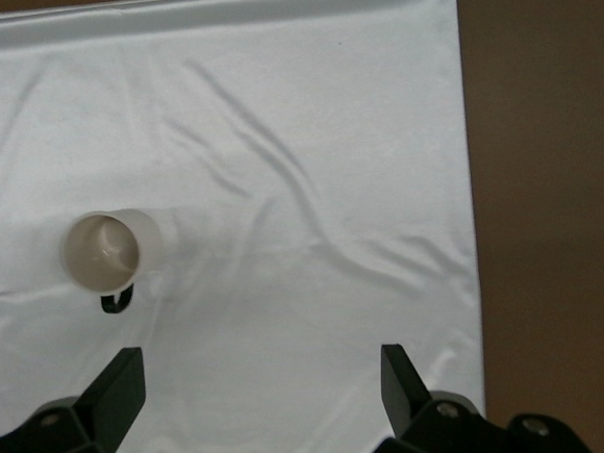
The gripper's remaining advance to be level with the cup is 14 inches.
